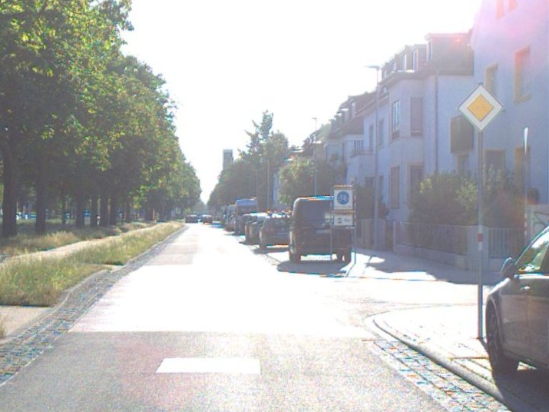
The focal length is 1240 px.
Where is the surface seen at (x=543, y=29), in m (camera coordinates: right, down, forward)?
(7.92, -4.95, 36.87)

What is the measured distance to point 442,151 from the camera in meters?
55.3

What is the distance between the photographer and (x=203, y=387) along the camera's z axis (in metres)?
10.4

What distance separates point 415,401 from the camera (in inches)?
393

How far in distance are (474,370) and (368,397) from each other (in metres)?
2.26

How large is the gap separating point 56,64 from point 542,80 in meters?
16.1

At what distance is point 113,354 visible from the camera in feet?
42.5

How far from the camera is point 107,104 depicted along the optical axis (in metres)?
51.4

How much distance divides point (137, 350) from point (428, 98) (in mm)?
43718

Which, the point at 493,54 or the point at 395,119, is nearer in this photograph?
the point at 493,54

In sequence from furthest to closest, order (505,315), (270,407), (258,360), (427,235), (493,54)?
(493,54) → (427,235) → (258,360) → (505,315) → (270,407)

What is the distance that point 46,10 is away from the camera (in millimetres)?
32792

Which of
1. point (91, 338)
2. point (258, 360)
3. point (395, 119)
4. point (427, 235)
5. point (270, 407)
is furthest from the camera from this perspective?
point (395, 119)

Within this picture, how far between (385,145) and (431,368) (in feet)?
187

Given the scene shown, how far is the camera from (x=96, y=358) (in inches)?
502

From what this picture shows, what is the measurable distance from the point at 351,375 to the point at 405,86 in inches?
1811

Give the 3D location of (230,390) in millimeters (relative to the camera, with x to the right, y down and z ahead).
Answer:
(-361, 1444, 10157)

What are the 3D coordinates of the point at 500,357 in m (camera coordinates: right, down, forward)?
(2.16, 1.39, 11.98)

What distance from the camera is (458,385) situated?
11147 millimetres

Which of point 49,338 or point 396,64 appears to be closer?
point 49,338

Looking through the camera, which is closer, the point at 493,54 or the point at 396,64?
the point at 493,54

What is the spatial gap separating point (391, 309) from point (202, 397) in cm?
1217

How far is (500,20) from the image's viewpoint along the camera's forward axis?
138 ft
